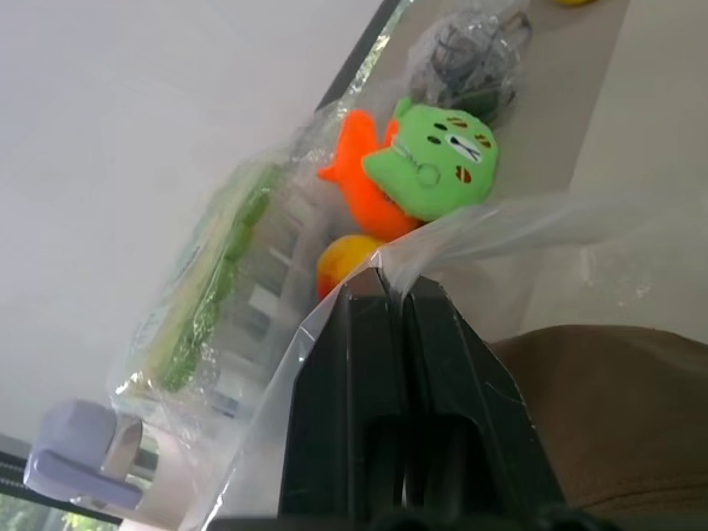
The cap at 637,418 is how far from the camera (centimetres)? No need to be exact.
14 centimetres.
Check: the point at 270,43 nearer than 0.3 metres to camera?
No.
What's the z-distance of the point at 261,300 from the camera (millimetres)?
353 millimetres.
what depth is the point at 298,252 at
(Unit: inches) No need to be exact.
15 inches.
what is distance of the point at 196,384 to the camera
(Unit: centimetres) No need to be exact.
31 centimetres.
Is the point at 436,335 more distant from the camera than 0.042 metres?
Yes.
